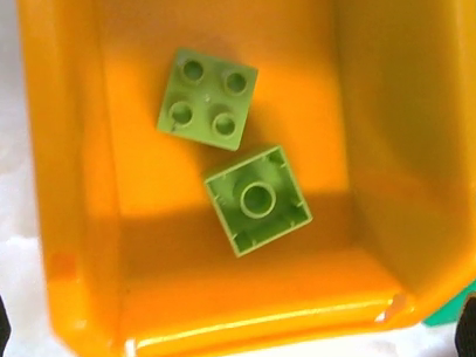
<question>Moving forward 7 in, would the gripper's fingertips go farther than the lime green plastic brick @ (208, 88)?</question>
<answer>Yes</answer>
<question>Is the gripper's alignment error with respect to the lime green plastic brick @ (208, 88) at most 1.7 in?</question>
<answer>Yes</answer>
